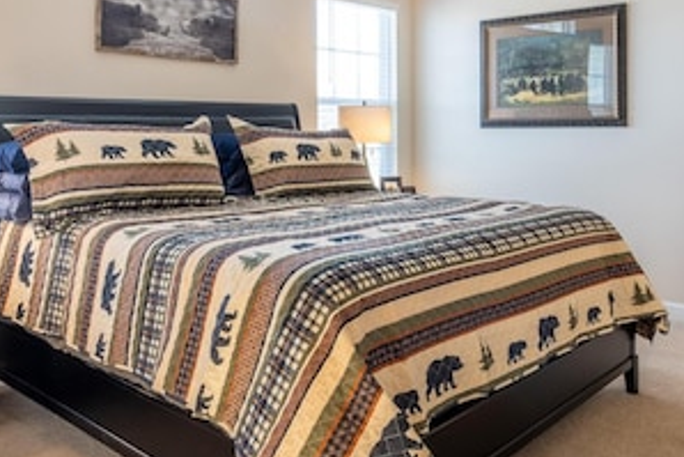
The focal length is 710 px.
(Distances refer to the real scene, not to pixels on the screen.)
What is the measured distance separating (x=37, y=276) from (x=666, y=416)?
2.54m

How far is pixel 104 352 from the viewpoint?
90.0 inches

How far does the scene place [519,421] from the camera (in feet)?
7.77

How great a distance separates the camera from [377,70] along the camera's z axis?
5307 millimetres

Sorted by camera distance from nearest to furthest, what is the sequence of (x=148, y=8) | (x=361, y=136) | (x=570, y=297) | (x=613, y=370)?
(x=570, y=297), (x=613, y=370), (x=148, y=8), (x=361, y=136)

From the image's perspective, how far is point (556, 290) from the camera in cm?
247

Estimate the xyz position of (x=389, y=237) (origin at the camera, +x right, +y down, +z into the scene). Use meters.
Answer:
(0.15, 0.03, 2.24)

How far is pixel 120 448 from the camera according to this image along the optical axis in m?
2.36

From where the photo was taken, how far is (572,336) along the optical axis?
99.9 inches

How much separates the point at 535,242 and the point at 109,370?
4.94ft

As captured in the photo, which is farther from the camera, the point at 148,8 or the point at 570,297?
the point at 148,8

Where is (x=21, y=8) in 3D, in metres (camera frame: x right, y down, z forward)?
(-1.50, -1.04, 3.32)

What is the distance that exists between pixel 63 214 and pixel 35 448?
874 mm

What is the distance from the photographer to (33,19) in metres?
3.37

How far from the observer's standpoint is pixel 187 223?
2.50 meters

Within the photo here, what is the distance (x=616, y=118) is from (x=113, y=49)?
3.08 metres

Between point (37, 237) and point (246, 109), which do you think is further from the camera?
point (246, 109)

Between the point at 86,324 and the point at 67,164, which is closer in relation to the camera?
the point at 86,324

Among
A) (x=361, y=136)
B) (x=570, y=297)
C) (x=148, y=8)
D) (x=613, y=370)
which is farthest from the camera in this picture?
(x=361, y=136)

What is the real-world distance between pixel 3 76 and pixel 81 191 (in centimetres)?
93

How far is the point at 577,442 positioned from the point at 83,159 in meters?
2.20

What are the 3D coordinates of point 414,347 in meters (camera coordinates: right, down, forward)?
(0.19, 0.30, 1.82)

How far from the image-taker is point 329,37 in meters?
4.91
